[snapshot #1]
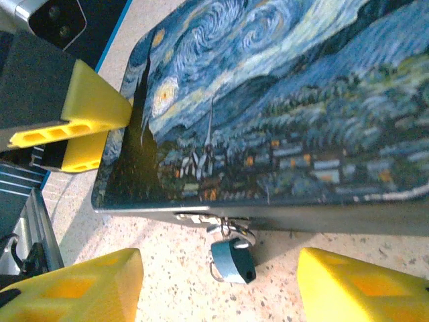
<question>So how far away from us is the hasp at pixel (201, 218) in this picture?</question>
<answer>11.2 cm.</answer>
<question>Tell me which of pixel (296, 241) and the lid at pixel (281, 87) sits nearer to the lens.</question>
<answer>The lid at pixel (281, 87).</answer>
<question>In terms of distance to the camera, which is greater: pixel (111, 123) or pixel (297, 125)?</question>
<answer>Pixel (111, 123).</answer>
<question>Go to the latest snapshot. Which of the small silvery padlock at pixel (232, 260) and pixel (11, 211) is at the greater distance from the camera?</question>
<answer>Pixel (11, 211).</answer>
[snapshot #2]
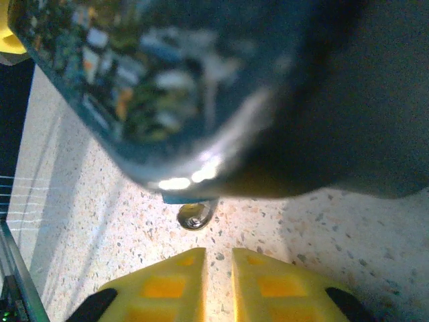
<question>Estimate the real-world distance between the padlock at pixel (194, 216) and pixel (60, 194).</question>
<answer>21.4 cm.</answer>
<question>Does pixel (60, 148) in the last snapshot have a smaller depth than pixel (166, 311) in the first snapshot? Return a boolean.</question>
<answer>False</answer>
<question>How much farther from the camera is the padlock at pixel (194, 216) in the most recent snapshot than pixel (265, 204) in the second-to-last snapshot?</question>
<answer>4.7 cm.</answer>
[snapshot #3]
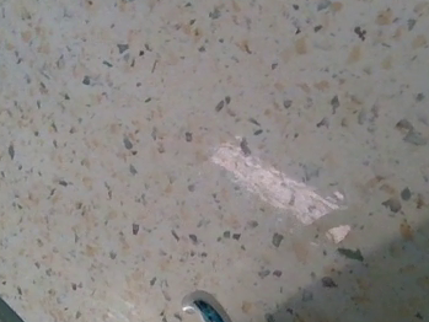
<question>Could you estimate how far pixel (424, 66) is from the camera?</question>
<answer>8.8 cm.</answer>
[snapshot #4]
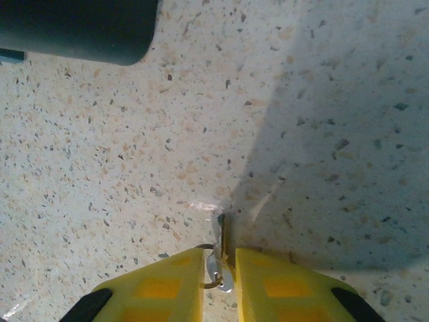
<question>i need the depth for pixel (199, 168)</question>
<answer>9.3 cm.</answer>
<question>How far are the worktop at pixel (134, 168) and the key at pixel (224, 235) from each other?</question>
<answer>4.6 cm.</answer>
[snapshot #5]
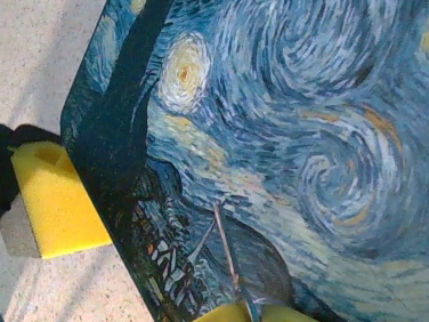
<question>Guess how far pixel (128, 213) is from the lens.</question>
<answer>14.4 cm.</answer>
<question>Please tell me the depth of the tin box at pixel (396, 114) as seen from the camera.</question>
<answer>8.1 cm.</answer>
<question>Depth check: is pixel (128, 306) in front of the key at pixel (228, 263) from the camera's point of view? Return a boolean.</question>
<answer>False</answer>
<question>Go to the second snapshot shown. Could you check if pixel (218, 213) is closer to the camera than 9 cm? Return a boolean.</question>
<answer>False</answer>
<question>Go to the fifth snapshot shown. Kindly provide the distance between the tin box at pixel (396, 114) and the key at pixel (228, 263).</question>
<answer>5.3 cm.</answer>
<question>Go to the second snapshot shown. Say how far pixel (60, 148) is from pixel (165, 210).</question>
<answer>21.7 cm.</answer>
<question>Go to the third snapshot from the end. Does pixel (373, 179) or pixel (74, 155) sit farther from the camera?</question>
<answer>Pixel (74, 155).</answer>
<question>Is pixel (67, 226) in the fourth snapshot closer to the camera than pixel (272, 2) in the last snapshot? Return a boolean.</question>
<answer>False</answer>
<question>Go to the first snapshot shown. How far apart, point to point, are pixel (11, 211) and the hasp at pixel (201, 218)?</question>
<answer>66.4 cm.</answer>
